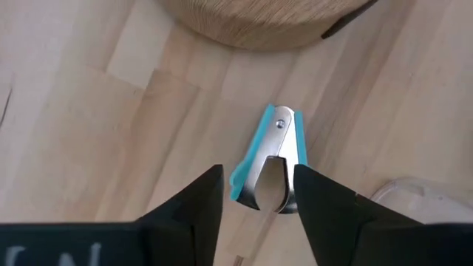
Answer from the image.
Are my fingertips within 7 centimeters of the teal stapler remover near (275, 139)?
Yep.

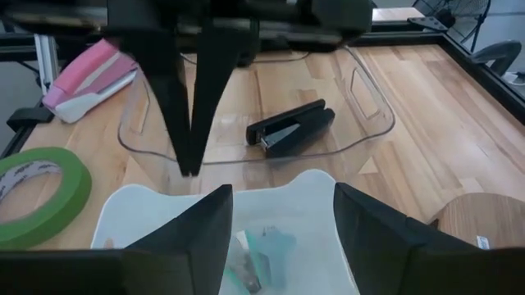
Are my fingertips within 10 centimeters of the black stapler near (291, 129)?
Nope.

